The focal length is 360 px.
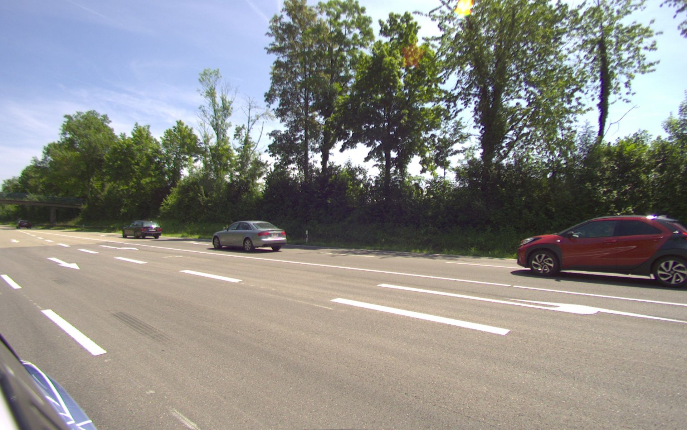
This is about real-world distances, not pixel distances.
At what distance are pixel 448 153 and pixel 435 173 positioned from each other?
162cm

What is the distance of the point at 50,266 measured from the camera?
12271 mm

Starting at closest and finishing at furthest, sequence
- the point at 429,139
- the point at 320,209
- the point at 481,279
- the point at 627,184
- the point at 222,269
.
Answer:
the point at 481,279 < the point at 222,269 < the point at 627,184 < the point at 429,139 < the point at 320,209

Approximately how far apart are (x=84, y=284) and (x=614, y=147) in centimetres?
2282

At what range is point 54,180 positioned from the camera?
71591mm

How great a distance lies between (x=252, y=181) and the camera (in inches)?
1450

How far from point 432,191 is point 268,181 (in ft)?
52.4

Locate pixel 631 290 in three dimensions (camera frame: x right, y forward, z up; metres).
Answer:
(6.02, 7.34, -1.52)

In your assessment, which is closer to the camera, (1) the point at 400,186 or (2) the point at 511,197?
(2) the point at 511,197

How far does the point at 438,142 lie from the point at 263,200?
55.7 feet

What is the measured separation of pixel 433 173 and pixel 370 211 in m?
7.77

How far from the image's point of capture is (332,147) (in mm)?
28390

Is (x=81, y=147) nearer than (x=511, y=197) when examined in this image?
No

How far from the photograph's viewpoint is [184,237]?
34.2 metres

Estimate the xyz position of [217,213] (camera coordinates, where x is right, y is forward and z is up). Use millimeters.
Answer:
(-12770, 37690, 14)

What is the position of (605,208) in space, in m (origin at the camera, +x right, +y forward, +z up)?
(12.32, 16.48, 0.23)

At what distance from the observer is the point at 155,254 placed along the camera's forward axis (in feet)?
54.2

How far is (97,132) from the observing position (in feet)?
220

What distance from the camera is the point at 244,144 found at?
3674cm

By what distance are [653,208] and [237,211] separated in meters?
30.8

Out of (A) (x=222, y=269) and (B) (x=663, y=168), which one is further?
(B) (x=663, y=168)

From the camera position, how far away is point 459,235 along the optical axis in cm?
2007

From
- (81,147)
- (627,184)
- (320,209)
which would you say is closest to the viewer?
(627,184)
